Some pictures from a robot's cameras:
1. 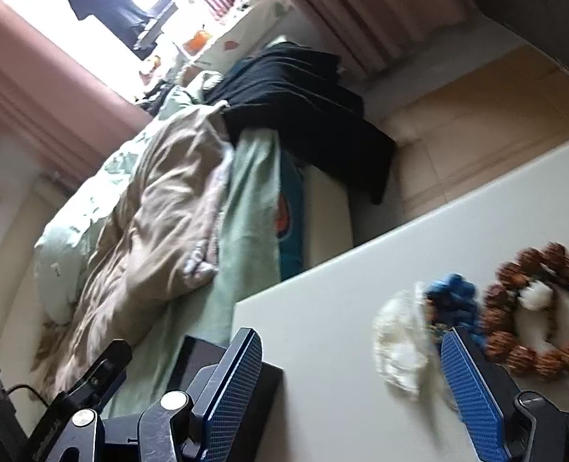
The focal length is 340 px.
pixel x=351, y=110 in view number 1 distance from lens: 40.4in
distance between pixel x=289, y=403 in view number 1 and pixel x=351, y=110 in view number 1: 37.6in
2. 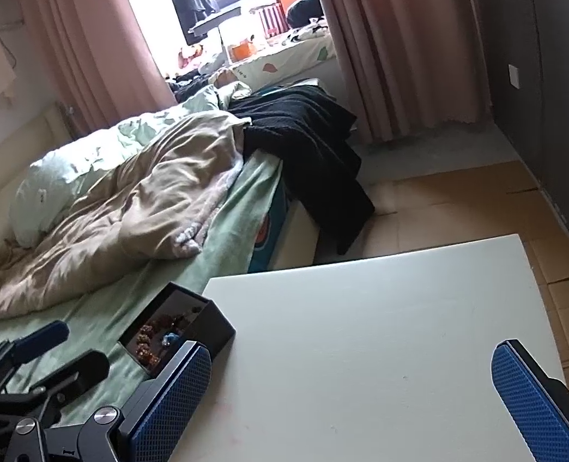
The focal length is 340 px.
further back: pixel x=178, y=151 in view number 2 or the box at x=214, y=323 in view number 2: pixel x=178, y=151 in view number 2
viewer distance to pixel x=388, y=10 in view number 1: 46.1in
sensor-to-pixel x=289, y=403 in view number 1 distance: 10.7in
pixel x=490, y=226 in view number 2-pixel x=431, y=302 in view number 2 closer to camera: pixel x=431, y=302 in view number 2
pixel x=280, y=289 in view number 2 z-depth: 17.0in
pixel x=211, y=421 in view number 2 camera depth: 12.2in
